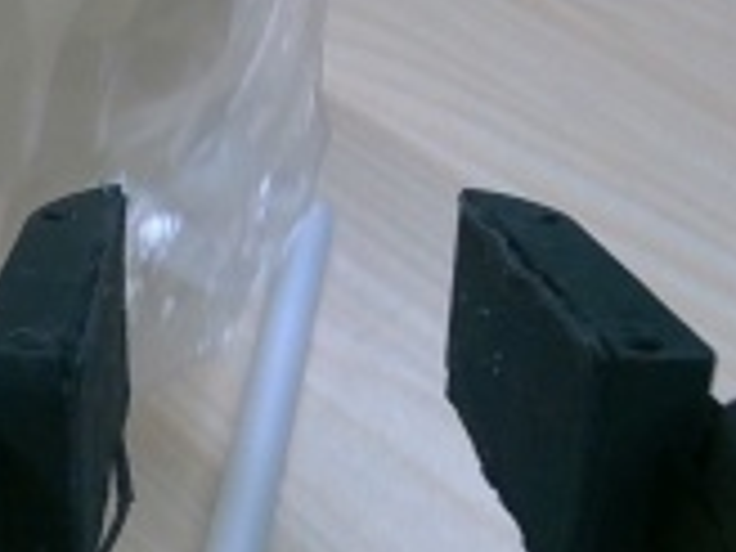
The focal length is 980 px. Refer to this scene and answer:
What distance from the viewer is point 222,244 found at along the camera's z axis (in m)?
0.17

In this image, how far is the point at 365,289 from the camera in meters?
0.26

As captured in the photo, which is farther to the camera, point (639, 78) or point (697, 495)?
point (639, 78)

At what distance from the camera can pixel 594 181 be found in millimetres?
298

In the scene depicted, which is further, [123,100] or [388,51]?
[388,51]

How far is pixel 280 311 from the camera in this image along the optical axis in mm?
253

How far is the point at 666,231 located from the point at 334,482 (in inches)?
4.92

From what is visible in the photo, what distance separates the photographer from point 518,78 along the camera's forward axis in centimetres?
32.0

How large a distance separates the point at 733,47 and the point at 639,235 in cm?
9.9

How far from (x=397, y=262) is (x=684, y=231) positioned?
84mm

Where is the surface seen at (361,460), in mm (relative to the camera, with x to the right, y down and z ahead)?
(-2, 42, 233)

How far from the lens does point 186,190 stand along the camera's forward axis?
0.558 feet

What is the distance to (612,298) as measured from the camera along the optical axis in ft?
0.27

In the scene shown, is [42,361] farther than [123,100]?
No

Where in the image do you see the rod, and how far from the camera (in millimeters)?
[258,451], 229 millimeters

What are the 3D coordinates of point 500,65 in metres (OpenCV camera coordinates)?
(0.042, -0.069, 0.323)

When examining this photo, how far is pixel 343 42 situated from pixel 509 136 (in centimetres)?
6.3

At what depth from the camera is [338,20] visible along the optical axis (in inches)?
12.86
